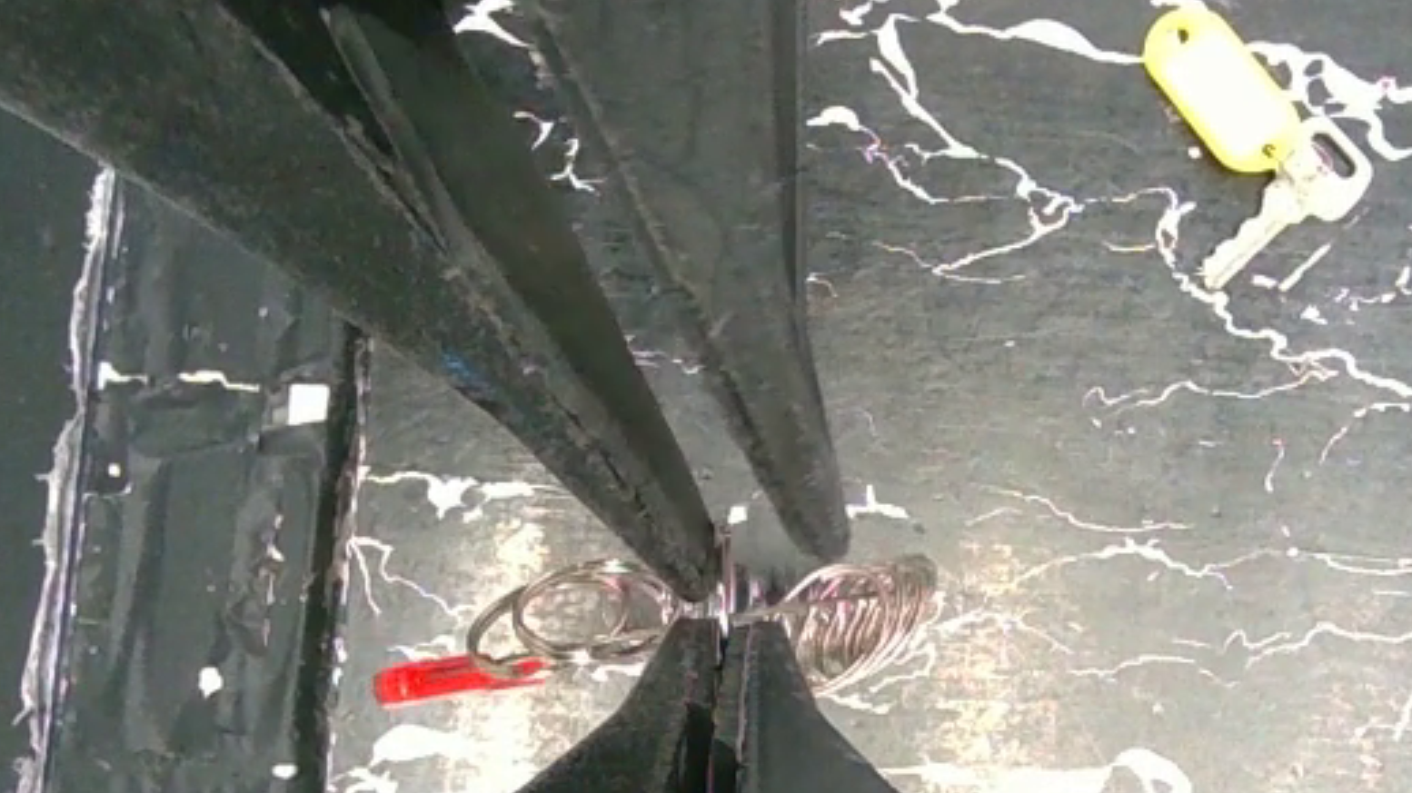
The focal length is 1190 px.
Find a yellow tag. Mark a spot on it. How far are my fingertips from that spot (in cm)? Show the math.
Where the fingertips would meet: at (724, 645), depth ≈ 14.9 cm
Yellow tag: at (1222, 91), depth ≈ 29.9 cm
Forward = object depth - fingertip depth = 29.9 - 14.9 = 15.0 cm
Right of the fingertips ≈ 11.9 cm
Down from the fingertips ≈ -12.3 cm
Total distance = sqrt(forward^2 + right^2 + down^2) = sqrt(15.0^2 + 11.9^2 + (-12.3)^2) = 22.8 cm
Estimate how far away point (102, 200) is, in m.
0.304
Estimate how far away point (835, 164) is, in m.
0.306
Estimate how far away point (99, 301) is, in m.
0.304
